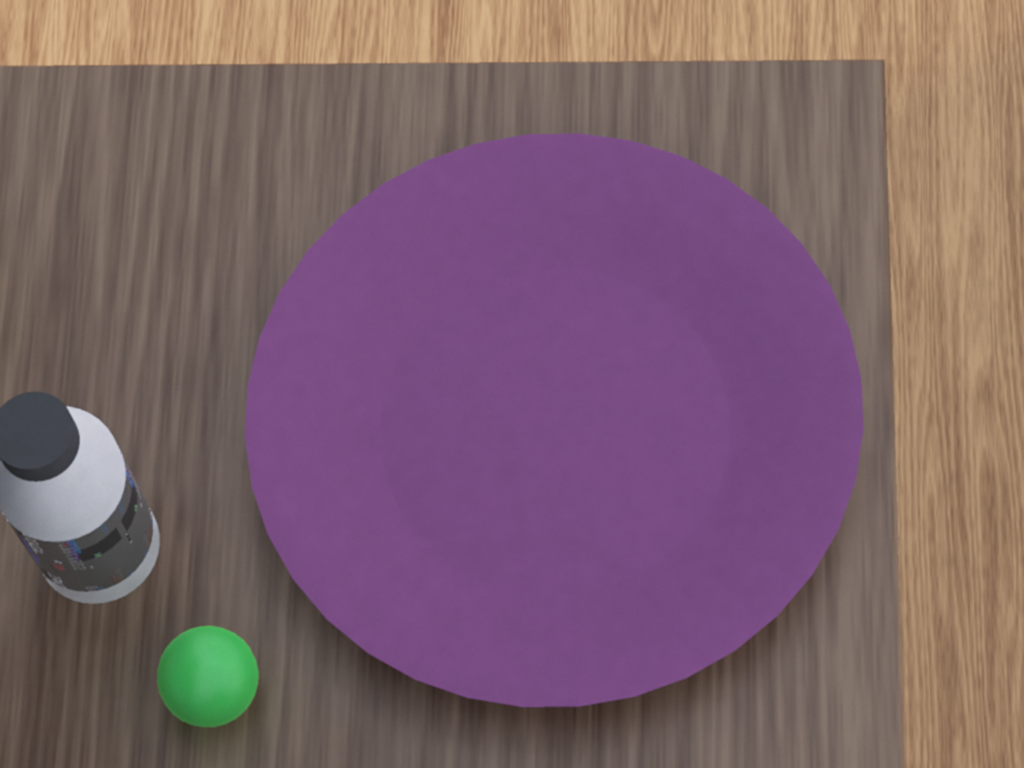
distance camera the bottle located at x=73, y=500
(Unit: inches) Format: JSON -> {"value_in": 41.2}
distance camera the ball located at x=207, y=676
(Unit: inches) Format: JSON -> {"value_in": 42.5}
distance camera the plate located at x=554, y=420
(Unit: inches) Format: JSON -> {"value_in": 45.2}
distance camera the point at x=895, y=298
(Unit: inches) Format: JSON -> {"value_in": 84.4}
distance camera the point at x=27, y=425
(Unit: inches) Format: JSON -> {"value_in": 40.5}
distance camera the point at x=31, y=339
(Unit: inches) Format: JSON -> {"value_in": 46.4}
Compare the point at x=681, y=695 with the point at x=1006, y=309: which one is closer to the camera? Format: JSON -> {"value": "point at x=681, y=695"}
